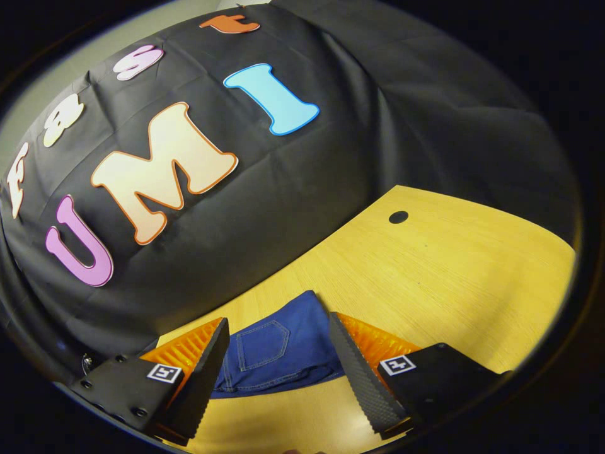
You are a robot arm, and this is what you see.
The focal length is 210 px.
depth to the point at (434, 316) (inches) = 10
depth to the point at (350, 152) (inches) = 24
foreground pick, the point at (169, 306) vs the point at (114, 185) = point at (114, 185)
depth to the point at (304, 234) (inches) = 24
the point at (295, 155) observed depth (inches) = 21
